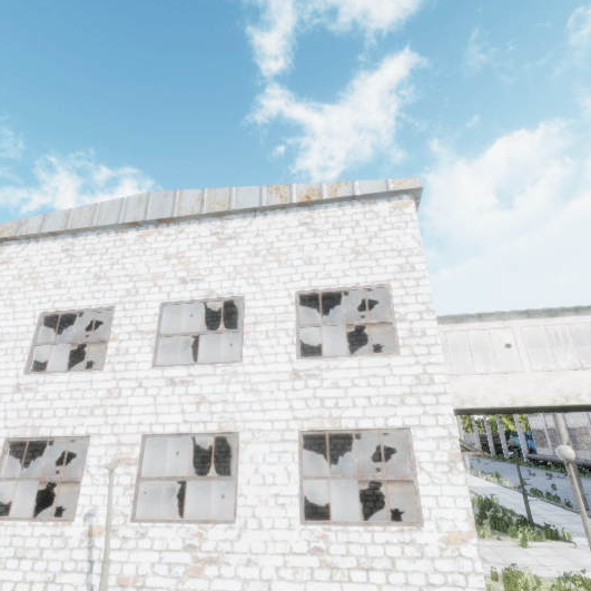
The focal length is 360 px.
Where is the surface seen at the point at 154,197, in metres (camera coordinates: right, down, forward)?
(-5.22, -3.65, 13.03)

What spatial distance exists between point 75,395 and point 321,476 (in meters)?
7.79

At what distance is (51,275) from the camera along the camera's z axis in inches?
509

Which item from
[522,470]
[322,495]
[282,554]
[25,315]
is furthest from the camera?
[522,470]

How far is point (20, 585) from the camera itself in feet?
31.0

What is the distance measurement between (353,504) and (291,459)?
9675 mm

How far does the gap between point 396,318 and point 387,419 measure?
2.72 metres

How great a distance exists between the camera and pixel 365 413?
31.1 ft

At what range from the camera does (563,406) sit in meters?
11.5

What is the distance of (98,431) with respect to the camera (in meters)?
10.6

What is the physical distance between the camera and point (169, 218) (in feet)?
41.5

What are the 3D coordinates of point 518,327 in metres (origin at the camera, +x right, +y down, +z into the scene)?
(7.51, 1.06, 12.05)

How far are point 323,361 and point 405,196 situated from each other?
602 cm

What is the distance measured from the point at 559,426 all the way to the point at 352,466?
40.1 feet

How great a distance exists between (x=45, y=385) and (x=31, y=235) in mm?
5969

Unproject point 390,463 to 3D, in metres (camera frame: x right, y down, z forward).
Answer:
(4.50, 7.93, 17.24)

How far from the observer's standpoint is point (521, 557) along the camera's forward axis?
12020mm

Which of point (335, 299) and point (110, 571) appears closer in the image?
point (110, 571)

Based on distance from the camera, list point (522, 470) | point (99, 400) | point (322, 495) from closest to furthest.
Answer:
point (99, 400)
point (322, 495)
point (522, 470)

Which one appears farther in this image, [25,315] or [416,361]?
[25,315]

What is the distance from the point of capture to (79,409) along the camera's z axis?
1090 cm

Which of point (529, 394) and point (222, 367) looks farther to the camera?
point (529, 394)

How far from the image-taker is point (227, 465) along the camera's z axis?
727 inches
